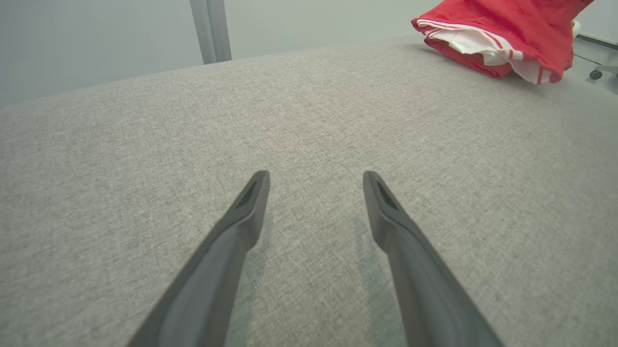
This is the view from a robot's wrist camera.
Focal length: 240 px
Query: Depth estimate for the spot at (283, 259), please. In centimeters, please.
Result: roughly 10 cm
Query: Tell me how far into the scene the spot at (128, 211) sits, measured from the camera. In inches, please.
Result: roughly 4 in
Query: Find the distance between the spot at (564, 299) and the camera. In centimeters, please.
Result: roughly 10 cm
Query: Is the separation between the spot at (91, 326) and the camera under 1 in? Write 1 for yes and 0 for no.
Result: 0
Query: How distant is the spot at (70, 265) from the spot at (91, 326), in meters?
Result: roughly 0.03 m
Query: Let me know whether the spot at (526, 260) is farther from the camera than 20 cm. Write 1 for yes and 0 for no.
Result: 0
